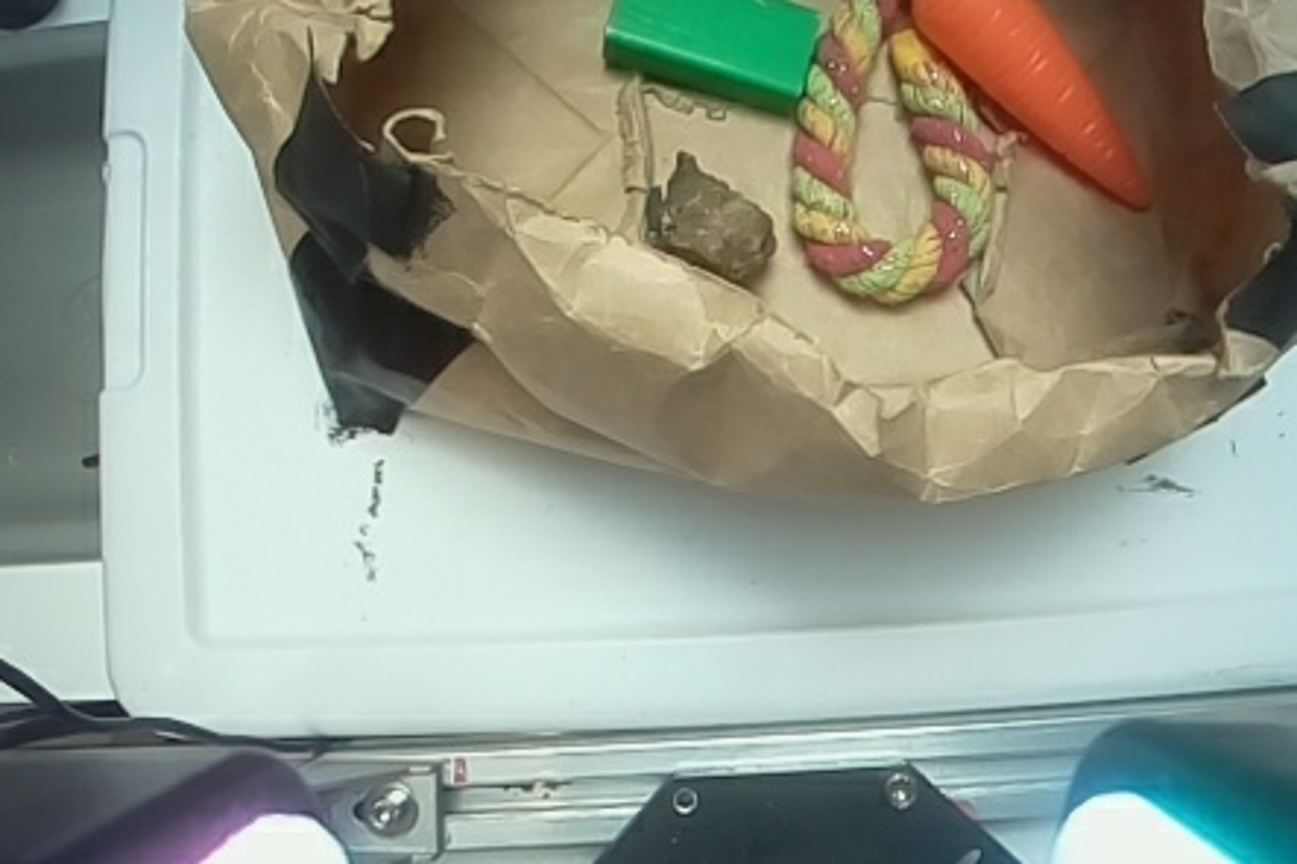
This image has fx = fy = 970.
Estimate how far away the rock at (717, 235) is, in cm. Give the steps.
Physical span ≈ 4.1 cm
Edge pixels: (654, 188), (764, 270)
Span in the image = √((764 − 654)² + (270 − 188)²) = 137 px
Distance from the camera = focal length × physical span ÷ span in the image = 970 × 4.1 ÷ 137 = 29.0 cm
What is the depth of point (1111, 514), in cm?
28.2
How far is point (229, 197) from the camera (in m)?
0.295
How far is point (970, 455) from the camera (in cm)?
19.1
